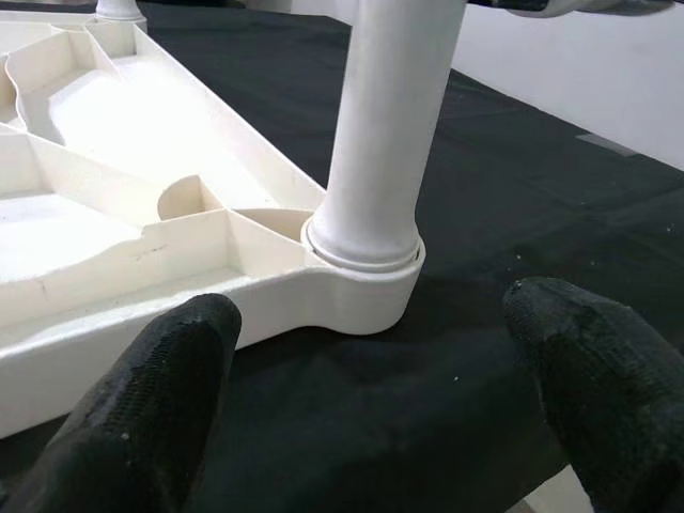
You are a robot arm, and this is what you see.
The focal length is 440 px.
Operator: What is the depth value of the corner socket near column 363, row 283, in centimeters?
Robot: 18.2 cm
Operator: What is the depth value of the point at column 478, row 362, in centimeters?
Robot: 21.0 cm
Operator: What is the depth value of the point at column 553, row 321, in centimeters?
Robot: 8.1 cm
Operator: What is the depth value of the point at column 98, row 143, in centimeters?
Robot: 31.7 cm
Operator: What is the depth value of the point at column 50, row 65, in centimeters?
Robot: 39.2 cm
